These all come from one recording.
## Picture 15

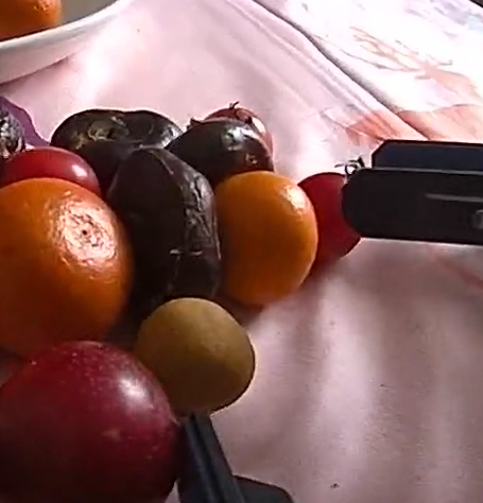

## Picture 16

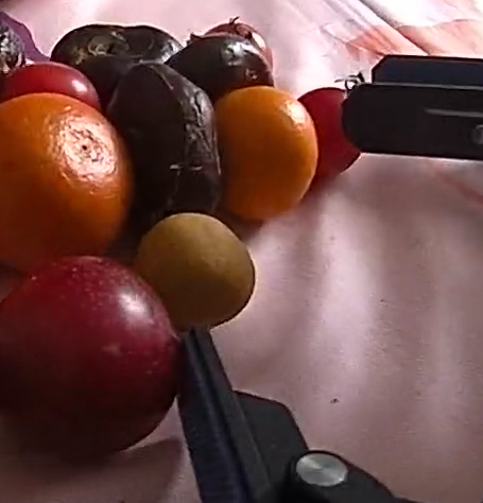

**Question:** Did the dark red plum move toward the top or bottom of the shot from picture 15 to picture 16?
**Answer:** top

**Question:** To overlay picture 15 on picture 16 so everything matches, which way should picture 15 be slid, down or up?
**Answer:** up

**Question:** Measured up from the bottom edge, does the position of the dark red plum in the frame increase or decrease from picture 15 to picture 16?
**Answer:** increase

